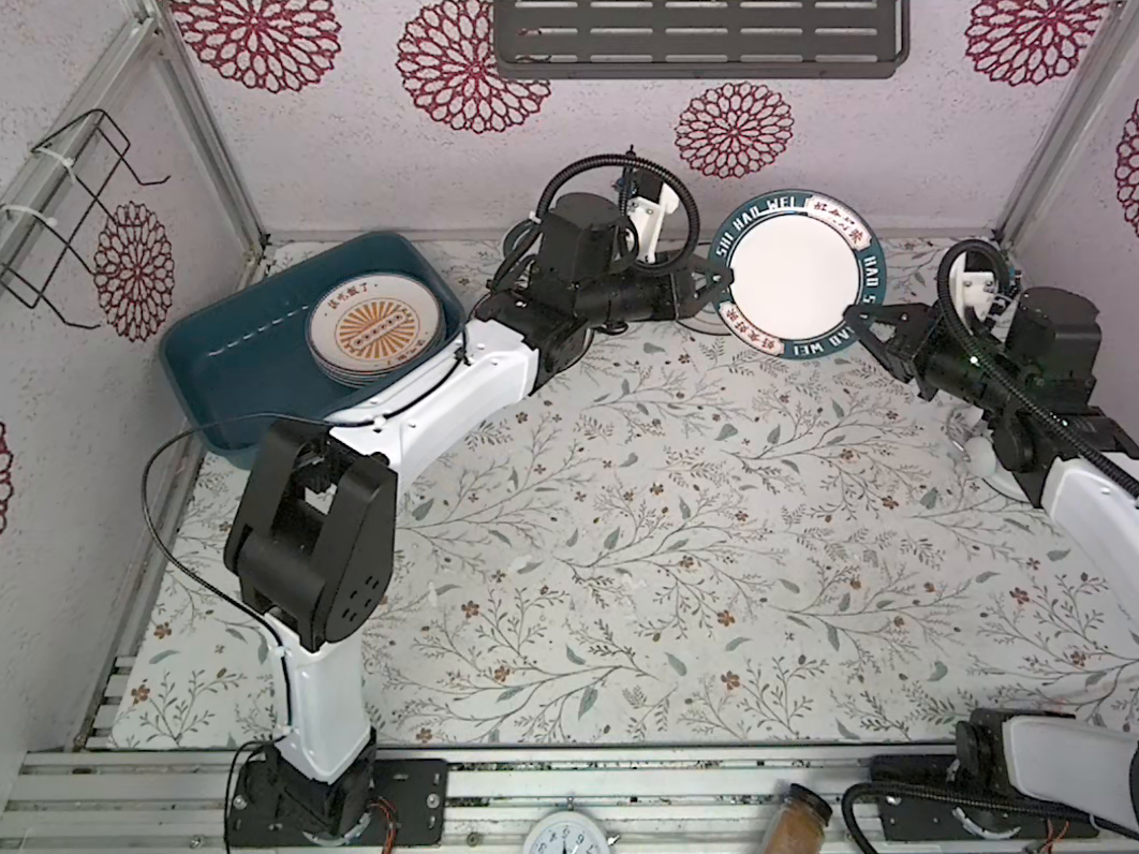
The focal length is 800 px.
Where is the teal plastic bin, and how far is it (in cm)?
(301, 343), 105.2 cm
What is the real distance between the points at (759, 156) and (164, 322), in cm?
86.1
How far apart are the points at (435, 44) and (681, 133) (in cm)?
36.5
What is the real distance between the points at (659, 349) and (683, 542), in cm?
28.2
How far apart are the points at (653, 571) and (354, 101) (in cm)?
73.3
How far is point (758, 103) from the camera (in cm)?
112.4
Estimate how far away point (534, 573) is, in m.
0.905
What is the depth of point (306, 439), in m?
0.502
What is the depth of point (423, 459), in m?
0.549
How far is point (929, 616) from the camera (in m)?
0.872
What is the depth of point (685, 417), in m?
1.037
